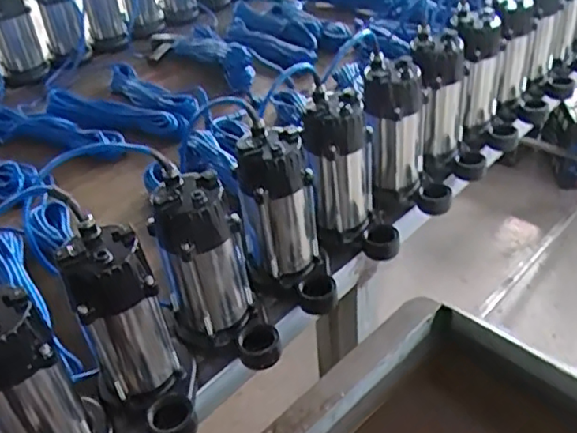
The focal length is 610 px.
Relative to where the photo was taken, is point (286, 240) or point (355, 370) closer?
point (355, 370)

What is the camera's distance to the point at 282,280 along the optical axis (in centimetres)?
88.9

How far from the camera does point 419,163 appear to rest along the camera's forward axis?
1.06 metres

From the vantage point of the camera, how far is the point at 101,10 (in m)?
1.70

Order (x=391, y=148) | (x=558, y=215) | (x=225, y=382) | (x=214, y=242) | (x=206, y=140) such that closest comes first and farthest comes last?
1. (x=214, y=242)
2. (x=225, y=382)
3. (x=391, y=148)
4. (x=206, y=140)
5. (x=558, y=215)

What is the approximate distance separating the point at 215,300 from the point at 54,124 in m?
0.72

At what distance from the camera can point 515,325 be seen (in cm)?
195.8

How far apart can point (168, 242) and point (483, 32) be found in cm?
72.5

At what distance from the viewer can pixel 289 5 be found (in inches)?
70.28

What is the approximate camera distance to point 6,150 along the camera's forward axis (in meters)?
1.34

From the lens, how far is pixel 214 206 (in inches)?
28.30

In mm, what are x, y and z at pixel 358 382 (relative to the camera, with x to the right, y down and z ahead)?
(90, 214, 784)

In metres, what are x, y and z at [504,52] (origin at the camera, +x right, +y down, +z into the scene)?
(0.410, -0.310, 1.153)

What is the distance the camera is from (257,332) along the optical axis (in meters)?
0.81

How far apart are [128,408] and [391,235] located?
444mm

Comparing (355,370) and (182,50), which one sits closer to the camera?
(355,370)

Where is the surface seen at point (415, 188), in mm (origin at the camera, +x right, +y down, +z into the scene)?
(222, -49, 1064)

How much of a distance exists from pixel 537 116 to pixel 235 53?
700 millimetres

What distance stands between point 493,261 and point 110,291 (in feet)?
5.69

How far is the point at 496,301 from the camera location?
185.8 centimetres

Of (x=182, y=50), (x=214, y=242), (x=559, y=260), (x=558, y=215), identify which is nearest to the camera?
(x=214, y=242)

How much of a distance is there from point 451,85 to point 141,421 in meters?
0.74

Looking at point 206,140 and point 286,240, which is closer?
point 286,240
